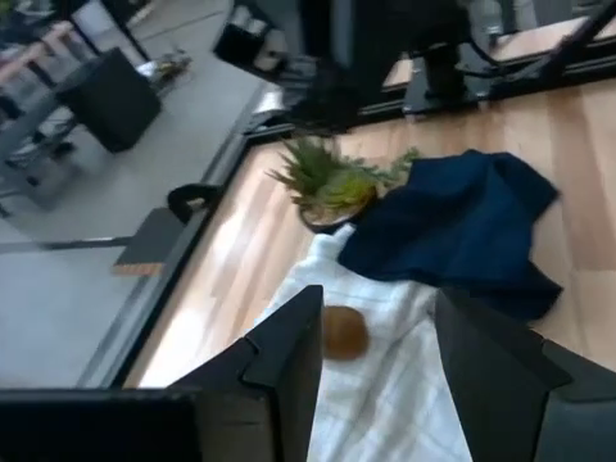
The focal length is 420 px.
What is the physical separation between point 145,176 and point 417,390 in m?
3.12

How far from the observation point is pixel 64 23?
341.1 cm

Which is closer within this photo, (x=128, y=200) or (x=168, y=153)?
(x=128, y=200)

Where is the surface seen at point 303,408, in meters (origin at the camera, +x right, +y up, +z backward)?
(-0.001, -0.034, -0.080)

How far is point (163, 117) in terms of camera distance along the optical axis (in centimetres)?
382.4

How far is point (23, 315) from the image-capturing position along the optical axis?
2.59 meters

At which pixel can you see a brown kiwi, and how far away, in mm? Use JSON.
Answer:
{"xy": [344, 330], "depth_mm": 382}

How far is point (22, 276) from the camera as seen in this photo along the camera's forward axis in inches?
115.20

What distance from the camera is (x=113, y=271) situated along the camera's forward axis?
2.50m

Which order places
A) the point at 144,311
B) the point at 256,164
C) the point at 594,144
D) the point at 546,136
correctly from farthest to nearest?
1. the point at 256,164
2. the point at 144,311
3. the point at 546,136
4. the point at 594,144

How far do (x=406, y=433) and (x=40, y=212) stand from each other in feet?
12.54

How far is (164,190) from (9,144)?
4.146 feet

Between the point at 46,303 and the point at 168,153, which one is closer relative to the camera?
the point at 46,303

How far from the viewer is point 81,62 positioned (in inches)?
138.47

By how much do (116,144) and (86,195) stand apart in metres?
0.48

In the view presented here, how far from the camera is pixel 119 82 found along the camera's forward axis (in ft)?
11.52

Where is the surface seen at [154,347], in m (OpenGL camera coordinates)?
(-0.194, -0.149, -0.550)

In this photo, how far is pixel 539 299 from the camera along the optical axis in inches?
13.61
